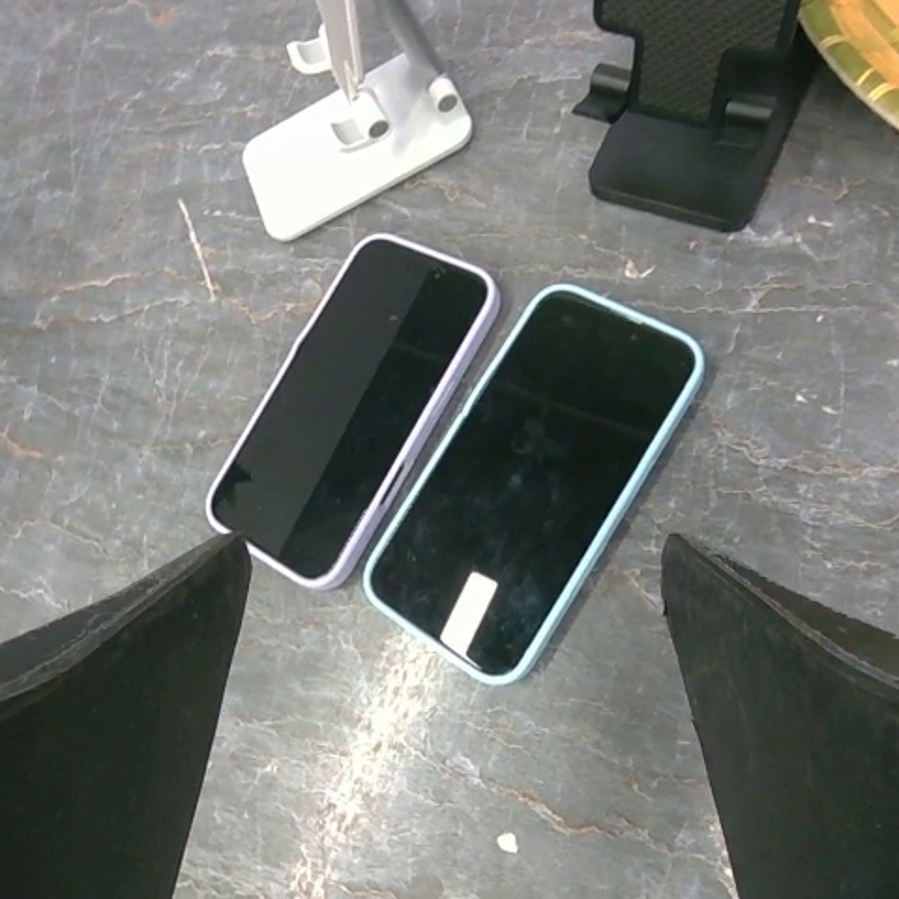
with the lilac phone located at column 309, row 478 stationary, does the gripper need to move left to line up with it? Answer in JSON.
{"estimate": true}

With respect to the black phone stand located at column 701, row 113, is the lavender-cased phone located at column 388, row 486 on the right or the left as seen in the photo? Answer in JSON.
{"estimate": "left"}

Image-space vertical direction of the lavender-cased phone located at column 388, row 486 relative to the black phone stand located at column 701, row 113: up or down? Answer in JSON.
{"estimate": "down"}

Which direction in the image, down or up, should the black phone stand located at column 701, row 113 be moved toward the lilac phone located at column 309, row 478? Answer in JSON.
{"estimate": "down"}

